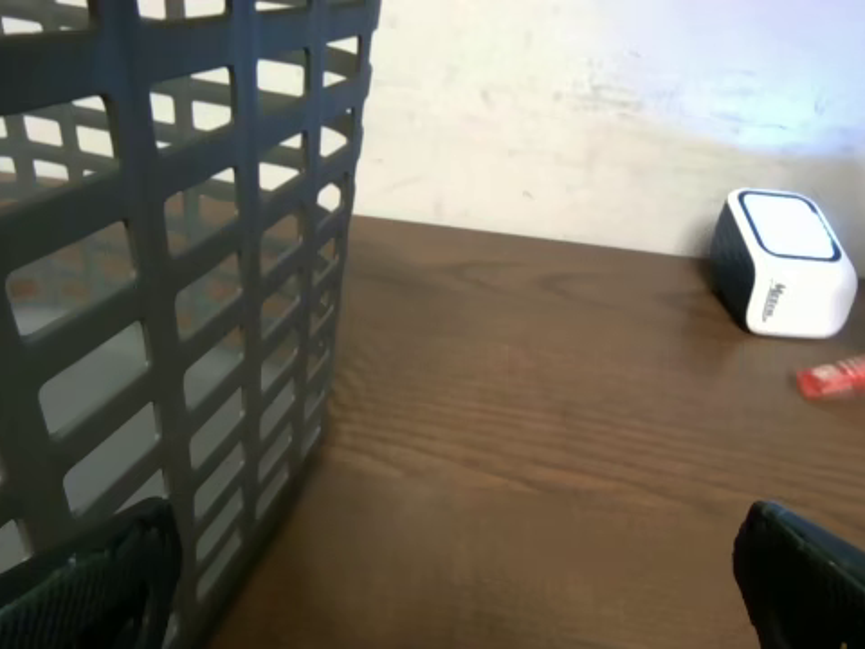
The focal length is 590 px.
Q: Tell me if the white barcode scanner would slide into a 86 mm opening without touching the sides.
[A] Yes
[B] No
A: B
